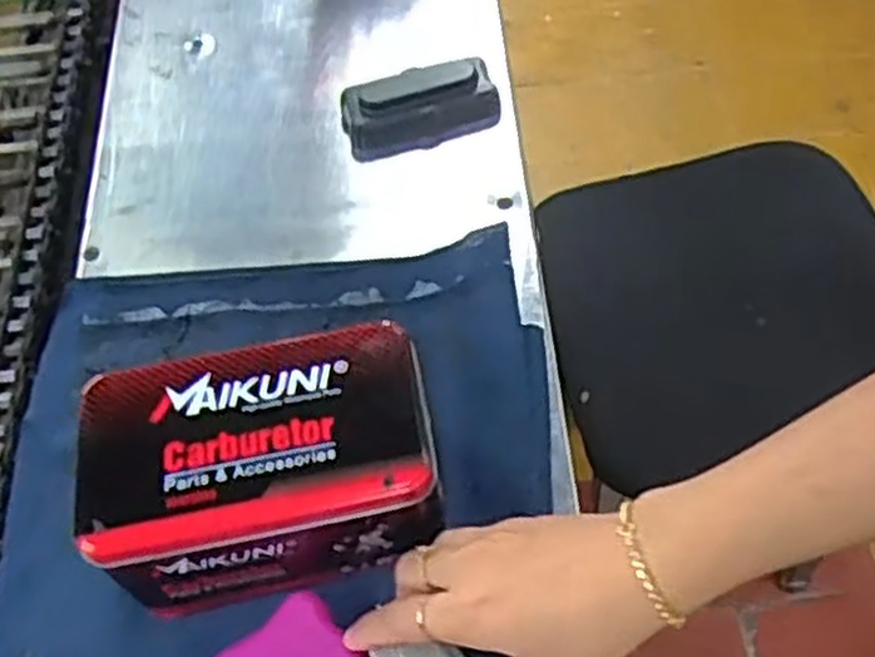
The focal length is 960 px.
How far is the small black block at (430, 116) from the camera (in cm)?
67.7
